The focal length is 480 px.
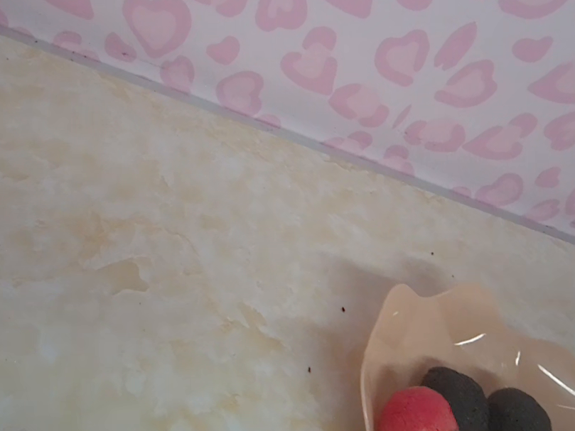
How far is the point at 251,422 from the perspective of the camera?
14.39 inches

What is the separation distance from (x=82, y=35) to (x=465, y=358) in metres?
0.498

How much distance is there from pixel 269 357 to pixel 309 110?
296mm

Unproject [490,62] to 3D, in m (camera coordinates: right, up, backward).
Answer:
(0.217, 0.157, -0.541)

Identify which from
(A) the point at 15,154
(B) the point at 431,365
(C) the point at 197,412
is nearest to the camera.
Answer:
(C) the point at 197,412

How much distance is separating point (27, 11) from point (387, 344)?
0.479m

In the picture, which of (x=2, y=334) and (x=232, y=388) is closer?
(x=2, y=334)

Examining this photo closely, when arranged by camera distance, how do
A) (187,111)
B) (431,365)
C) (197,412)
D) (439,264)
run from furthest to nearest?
(439,264)
(187,111)
(431,365)
(197,412)

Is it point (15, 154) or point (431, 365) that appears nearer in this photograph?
point (15, 154)

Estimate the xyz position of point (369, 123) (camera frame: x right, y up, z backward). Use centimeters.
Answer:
(9.8, 10.8, -59.9)

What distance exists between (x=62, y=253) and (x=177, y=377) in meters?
0.129

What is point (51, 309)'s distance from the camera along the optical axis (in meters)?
0.341

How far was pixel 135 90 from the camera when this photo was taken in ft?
1.642

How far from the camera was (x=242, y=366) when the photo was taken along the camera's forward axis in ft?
1.268

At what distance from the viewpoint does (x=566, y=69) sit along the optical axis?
0.548 m

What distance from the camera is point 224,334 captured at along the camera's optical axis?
1.295 ft

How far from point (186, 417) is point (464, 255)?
0.379m

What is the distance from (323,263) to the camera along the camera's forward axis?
1.594 feet

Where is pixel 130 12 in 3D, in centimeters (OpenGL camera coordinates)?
(-16.9, 20.3, -48.7)

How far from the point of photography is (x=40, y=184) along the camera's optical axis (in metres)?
0.392

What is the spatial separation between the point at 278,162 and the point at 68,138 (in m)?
0.223

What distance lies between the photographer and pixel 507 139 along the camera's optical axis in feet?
2.031

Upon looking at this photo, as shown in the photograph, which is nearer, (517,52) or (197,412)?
(197,412)
